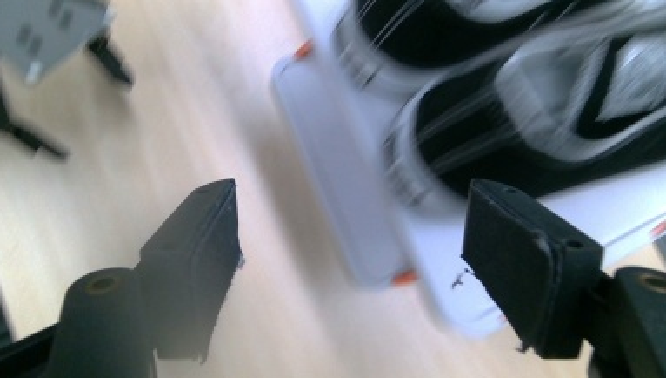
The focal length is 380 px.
Input: Report the depth value at the white shelf at pixel <343, 173>.
(1) 22.0 centimeters
(2) 13.2 centimeters
(3) 60.5 centimeters
(4) 36.4 centimeters
Output: 4
Input: Work out how far the surface at <233, 107> is from the camera's viewpoint.
(1) 35.8 centimeters
(2) 24.1 centimeters
Output: 1
Input: Estimate depth: the surface at <317, 150>.
(1) 36.3 centimeters
(2) 11.3 centimeters
(3) 24.6 centimeters
(4) 16.6 centimeters
Output: 1
Input: Find the depth of the surface at <181, 91>.
(1) 19.8 centimeters
(2) 35.0 centimeters
(3) 61.9 centimeters
(4) 109.2 centimeters
Output: 2
Input: Quick one: how much further out is the surface at <32, 324> than the surface at <372, 25>?
(1) 1.7 centimeters
(2) 12.1 centimeters
(3) 6.3 centimeters
(4) 3.3 centimeters
Output: 2
Input: Distance of the surface at <105, 54> from the lens?
(1) 29.0 centimeters
(2) 14.7 centimeters
Output: 1
Input: how far is it the surface at <439, 140> to the white shelf at pixel <343, 173>
(1) 6.1 centimeters
(2) 12.6 centimeters
(3) 8.8 centimeters
(4) 18.0 centimeters
Output: 4
Input: Guess how far the surface at <439, 140> is from the lens.
(1) 73.7 centimeters
(2) 9.7 centimeters
(3) 37.4 centimeters
(4) 19.0 centimeters
Output: 4
